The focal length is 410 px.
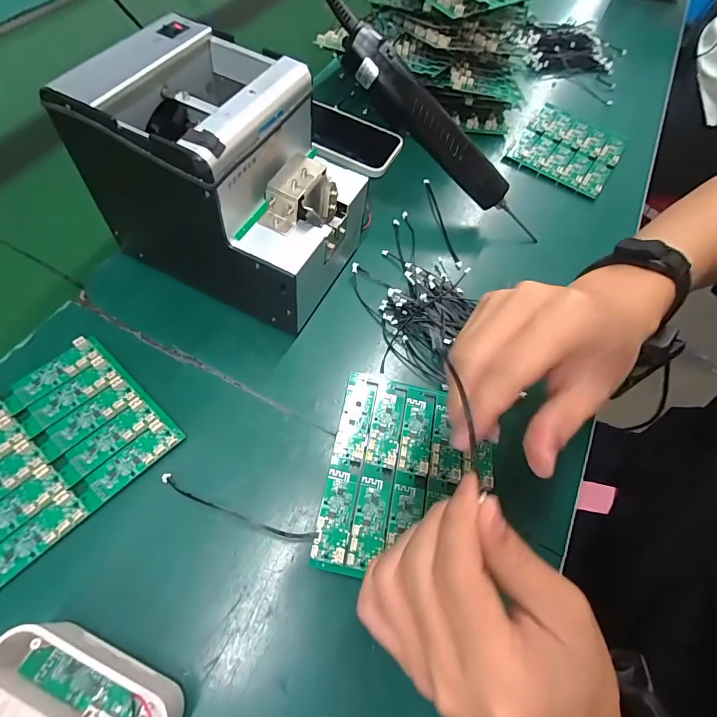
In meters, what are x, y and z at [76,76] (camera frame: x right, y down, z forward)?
(-0.179, -0.178, 0.260)

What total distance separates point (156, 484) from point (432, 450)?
0.201 m

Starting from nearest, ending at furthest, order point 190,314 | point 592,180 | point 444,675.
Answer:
1. point 444,675
2. point 190,314
3. point 592,180

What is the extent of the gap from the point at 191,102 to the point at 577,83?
1.910 ft

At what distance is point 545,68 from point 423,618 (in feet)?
2.392

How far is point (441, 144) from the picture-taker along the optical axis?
394 mm

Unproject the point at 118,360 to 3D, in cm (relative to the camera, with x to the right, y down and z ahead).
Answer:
(-19.3, 0.2, 32.3)

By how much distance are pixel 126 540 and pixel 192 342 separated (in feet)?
0.510

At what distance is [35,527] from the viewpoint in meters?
0.256

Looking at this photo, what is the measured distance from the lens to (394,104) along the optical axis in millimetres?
389

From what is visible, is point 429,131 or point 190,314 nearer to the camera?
point 190,314

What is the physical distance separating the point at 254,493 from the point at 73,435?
0.136 m

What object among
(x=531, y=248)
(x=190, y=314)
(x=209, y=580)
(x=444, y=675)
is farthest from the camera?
(x=531, y=248)

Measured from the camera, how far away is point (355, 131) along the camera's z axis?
531mm

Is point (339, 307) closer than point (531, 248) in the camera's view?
Yes

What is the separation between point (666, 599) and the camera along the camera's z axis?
0.304 m

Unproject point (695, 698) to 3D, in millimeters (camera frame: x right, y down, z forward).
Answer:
(215, 217, 260)

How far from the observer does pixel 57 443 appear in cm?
28.4

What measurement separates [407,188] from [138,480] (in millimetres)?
404

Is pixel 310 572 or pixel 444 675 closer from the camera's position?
pixel 444 675

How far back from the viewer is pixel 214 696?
9.16 inches

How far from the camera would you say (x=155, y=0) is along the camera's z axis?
69.6 cm

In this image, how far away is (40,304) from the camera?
372 mm
